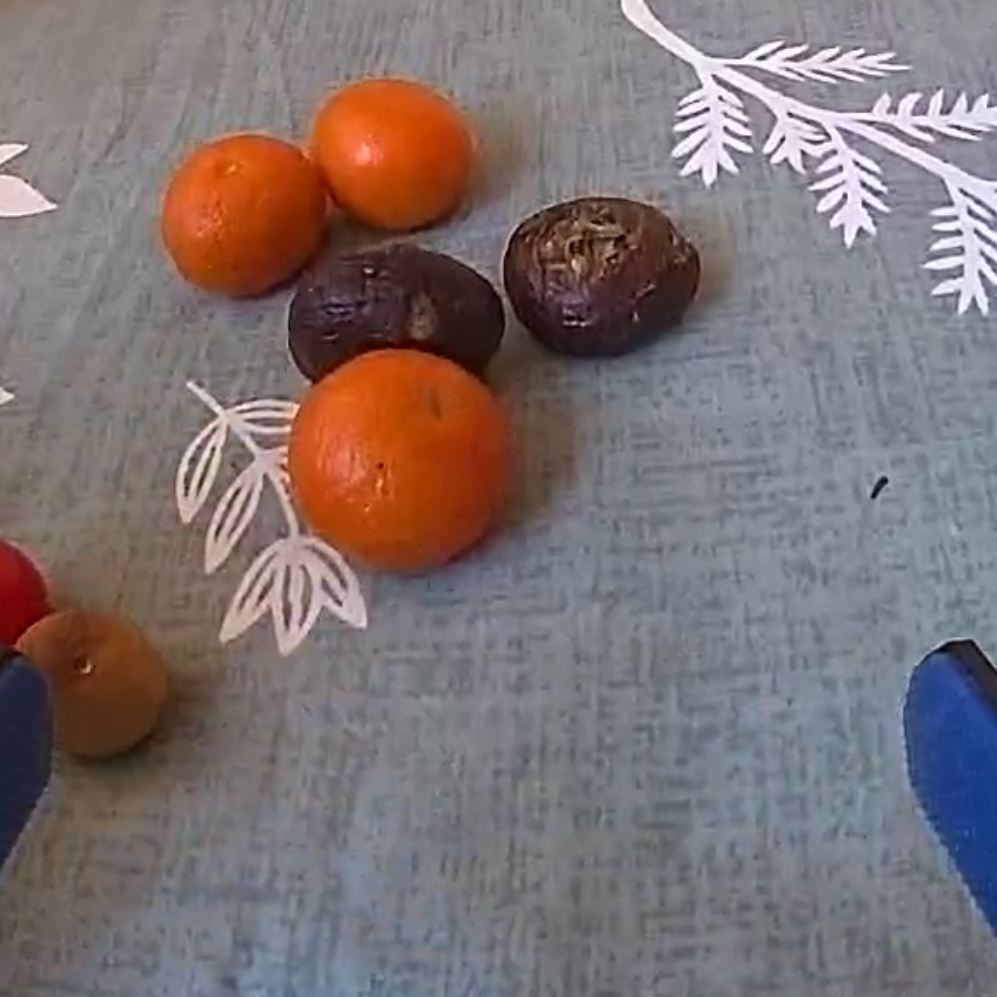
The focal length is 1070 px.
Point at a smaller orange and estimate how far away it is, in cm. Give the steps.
Pixel: (389, 141)
Edges: (315, 154), (473, 154)
Span in the image = 473 − 315 = 158 px
Actual span ≈ 3.8 cm
Depth = focal length × actual span / span in the image = 1070 × 3.8 / 158 = 25.7 cm
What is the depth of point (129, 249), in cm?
27.5
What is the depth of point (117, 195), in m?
0.297
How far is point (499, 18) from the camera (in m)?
0.326
